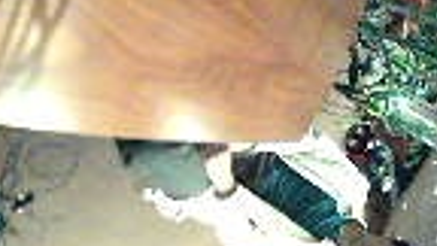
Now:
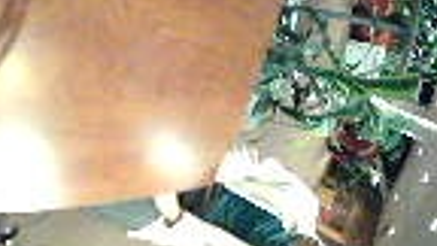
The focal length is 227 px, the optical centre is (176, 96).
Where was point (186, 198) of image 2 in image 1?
[238, 168]
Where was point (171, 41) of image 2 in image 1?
out of view
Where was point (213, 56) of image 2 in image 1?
out of view
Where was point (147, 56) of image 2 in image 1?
out of view
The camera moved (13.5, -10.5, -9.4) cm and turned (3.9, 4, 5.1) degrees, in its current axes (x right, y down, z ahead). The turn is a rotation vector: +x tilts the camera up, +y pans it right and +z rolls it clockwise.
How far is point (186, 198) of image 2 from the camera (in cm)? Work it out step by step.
In image 1: (238, 168)
Lens distortion: too large to triangulate
Depth by eye ~ 79.9 cm
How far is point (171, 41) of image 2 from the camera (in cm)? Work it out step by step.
In image 1: out of view, so can't triangulate
Depth by eye ~ 30.0 cm
